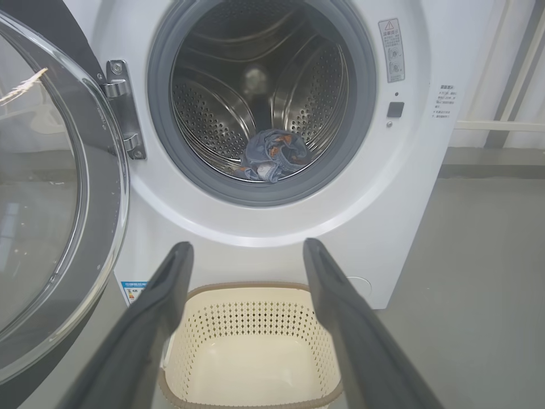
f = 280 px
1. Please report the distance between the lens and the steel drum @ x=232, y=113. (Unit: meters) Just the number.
0.646
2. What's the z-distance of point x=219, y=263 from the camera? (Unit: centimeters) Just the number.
49.8
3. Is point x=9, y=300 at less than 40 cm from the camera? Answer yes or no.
Yes
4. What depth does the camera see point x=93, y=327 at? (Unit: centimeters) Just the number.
55.2
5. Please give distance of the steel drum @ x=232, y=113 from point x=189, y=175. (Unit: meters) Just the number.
0.283
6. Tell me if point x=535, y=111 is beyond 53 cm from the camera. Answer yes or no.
Yes
